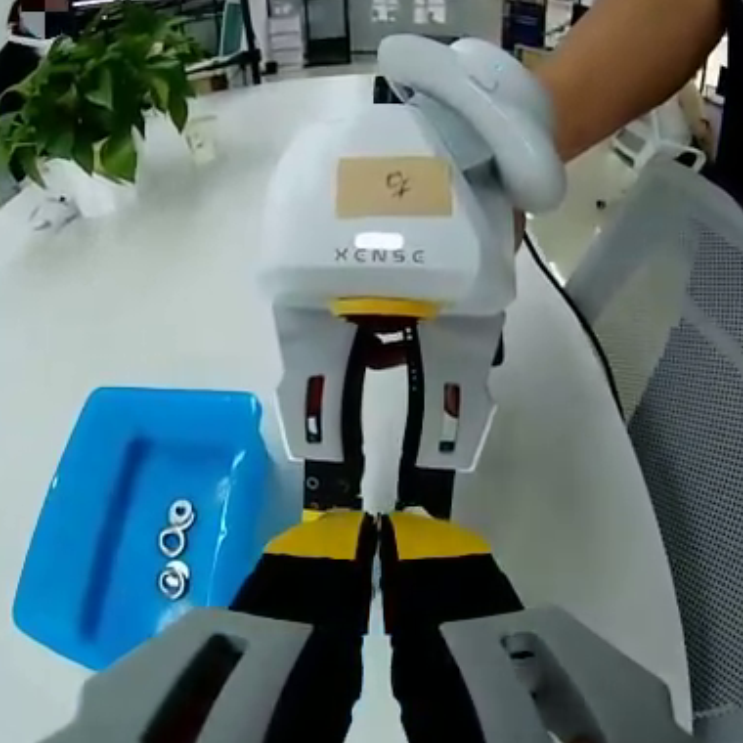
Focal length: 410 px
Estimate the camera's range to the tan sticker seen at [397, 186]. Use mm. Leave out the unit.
88
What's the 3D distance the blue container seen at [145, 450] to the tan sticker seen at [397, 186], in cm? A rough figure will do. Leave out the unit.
25
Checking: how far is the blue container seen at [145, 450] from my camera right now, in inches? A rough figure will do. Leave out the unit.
10
